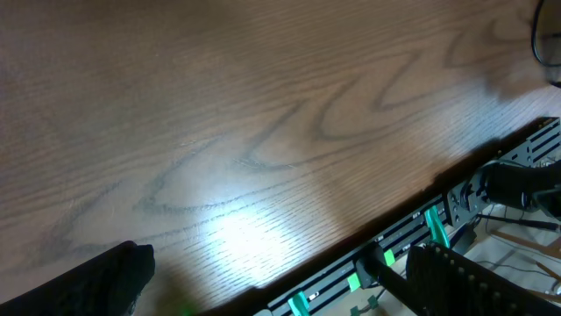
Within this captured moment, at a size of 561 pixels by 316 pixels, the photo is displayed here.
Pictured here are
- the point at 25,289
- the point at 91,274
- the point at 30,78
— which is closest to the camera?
the point at 91,274

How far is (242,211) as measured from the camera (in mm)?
335

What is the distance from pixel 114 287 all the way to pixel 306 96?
0.29 m

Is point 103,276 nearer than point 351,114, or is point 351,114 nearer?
point 103,276

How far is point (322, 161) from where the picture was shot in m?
0.36

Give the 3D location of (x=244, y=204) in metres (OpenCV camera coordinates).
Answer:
(-0.044, 0.055, 0.335)

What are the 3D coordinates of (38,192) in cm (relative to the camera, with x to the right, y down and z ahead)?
(-22.4, 3.1, 25.8)

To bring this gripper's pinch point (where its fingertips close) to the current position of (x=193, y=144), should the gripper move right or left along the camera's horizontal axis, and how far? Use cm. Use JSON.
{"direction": "left", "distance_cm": 9.4}

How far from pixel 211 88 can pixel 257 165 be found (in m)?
0.10

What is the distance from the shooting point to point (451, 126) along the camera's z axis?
17.33 inches

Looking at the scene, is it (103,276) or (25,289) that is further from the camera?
(25,289)

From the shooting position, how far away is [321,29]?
0.34m

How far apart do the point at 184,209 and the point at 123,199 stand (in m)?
0.06

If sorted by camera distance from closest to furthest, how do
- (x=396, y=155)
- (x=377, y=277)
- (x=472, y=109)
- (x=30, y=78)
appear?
(x=30, y=78), (x=377, y=277), (x=396, y=155), (x=472, y=109)

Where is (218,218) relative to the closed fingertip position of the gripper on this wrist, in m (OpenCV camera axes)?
(-0.072, 0.035, 0.230)

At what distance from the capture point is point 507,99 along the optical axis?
48.0 centimetres

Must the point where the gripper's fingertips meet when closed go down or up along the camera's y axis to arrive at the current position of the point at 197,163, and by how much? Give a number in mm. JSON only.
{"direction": "up", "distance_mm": 28}

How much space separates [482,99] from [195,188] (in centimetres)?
46.2

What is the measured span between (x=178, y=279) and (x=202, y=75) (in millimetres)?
227

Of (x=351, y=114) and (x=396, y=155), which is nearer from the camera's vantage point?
(x=351, y=114)

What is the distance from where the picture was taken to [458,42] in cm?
41.9

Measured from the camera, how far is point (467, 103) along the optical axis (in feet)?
1.46

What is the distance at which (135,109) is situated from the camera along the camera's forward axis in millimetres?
277

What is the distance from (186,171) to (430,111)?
352 millimetres

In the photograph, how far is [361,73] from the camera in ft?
1.20

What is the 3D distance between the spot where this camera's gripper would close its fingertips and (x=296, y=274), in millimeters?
307

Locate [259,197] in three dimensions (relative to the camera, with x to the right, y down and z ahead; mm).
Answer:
(-28, 46, 340)
